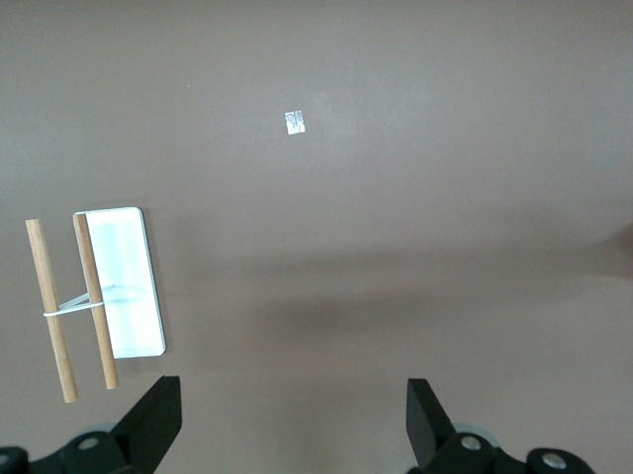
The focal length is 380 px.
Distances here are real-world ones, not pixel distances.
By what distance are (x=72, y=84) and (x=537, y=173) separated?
69.0 centimetres

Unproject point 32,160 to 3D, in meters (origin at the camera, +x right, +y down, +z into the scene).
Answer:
(-0.439, -0.124, 0.580)

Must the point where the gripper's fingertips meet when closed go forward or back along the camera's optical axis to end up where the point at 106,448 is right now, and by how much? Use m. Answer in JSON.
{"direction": "back", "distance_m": 0.063}

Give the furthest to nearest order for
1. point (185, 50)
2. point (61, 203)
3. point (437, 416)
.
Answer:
point (61, 203) > point (185, 50) > point (437, 416)

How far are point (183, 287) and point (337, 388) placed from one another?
0.966 ft

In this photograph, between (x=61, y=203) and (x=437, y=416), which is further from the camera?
(x=61, y=203)

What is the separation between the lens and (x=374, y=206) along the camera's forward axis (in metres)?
0.567

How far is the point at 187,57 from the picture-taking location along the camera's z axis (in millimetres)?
544

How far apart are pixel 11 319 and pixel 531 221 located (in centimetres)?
83.5

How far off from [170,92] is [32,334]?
0.457 metres

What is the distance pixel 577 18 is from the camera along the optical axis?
20.14 inches

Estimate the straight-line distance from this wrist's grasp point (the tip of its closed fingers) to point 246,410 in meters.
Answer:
0.528

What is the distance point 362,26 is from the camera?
1.726ft

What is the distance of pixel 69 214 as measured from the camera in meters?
0.591

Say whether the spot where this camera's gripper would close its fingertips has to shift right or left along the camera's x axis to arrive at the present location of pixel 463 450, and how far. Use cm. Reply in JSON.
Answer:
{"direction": "right", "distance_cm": 4.8}

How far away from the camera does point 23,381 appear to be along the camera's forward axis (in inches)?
25.30

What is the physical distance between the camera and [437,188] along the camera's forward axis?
557 millimetres

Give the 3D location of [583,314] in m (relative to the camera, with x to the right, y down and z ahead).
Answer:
(0.401, 0.112, 0.578)

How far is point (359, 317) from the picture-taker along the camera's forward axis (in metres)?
0.596

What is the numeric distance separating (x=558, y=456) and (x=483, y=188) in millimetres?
510

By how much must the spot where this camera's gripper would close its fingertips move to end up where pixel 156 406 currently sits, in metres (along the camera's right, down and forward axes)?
(-0.044, -0.007, -0.036)

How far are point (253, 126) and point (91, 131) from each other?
0.807 ft

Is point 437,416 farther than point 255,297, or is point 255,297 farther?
point 255,297

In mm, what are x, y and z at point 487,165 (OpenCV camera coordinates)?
(241, -109, 549)

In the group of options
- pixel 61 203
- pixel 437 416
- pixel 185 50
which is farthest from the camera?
pixel 61 203

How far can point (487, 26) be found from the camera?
1.700 ft
